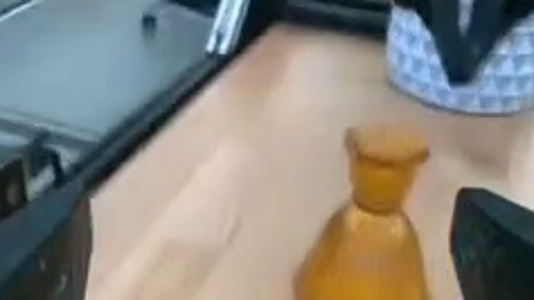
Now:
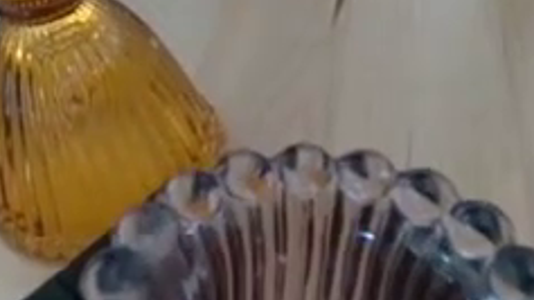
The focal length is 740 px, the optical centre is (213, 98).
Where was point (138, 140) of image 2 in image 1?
[399, 286]
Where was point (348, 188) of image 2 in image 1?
moved
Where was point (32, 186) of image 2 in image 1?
[338, 294]
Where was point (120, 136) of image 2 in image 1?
[392, 281]
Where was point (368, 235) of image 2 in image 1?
moved
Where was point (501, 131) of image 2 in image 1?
out of view
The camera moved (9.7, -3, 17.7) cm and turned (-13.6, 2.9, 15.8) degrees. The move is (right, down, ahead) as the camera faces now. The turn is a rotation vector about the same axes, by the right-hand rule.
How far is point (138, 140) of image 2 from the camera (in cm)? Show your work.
In image 1: (399, 286)
Lens distortion: small
Without the rotation = (399, 286) rotated by (13.6, -2.9, -15.8) degrees = (375, 57)
Parallax in x = 375 - 138 = 237 px
Pixels from centre = 375 - 213 = 162 px
Depth = (focal length * move right - pixels from centre * move ahead) / parallax = (740 * 9.7 - 162 * 17.7) / 237 = (7178 - 2867.4) / 237 = 4310.6 / 237 = 18.2 cm
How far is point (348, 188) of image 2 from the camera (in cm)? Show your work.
In image 1: it moved, so can't triangulate
Estimated depth: about 9.4 cm
